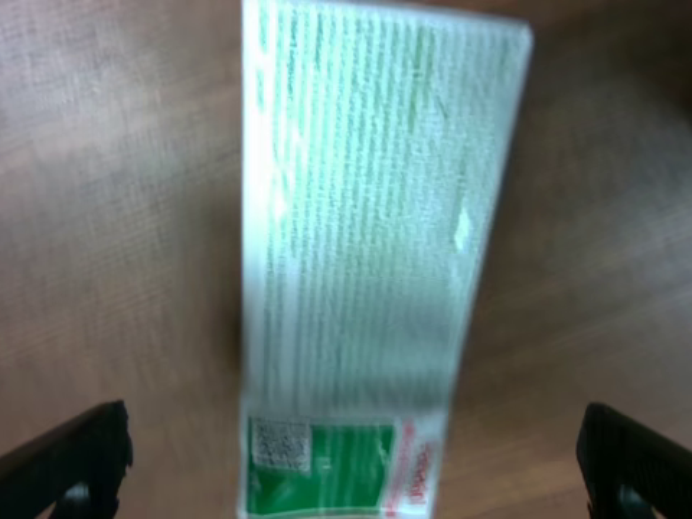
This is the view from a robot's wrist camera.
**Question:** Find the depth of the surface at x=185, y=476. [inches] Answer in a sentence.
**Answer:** The photo places the surface at x=185, y=476 at a depth of 6 inches.

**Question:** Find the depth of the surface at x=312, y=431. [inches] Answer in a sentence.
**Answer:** The photo places the surface at x=312, y=431 at a depth of 4 inches.

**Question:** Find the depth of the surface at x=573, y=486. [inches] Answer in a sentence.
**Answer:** The photo places the surface at x=573, y=486 at a depth of 6 inches.

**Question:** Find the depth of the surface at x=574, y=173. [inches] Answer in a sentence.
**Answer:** The photo places the surface at x=574, y=173 at a depth of 5 inches.

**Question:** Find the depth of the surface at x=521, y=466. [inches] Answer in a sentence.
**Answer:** The photo places the surface at x=521, y=466 at a depth of 6 inches.

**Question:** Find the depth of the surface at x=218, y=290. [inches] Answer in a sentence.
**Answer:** The photo places the surface at x=218, y=290 at a depth of 5 inches.

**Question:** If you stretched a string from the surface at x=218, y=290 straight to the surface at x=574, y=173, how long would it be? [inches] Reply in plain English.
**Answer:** Straight-line distance, the surface at x=218, y=290 to the surface at x=574, y=173: 4 inches.

